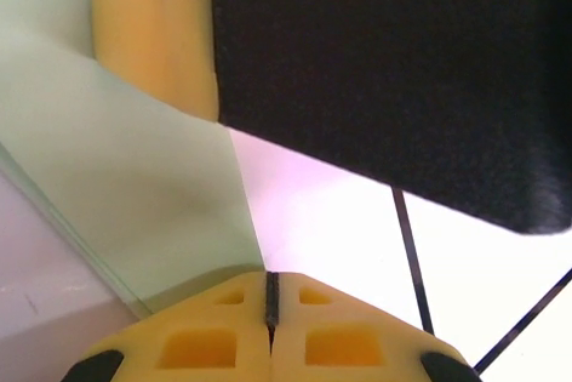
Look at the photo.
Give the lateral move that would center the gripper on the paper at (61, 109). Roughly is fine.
left by 0.03 meters
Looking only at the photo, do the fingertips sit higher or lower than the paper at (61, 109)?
lower
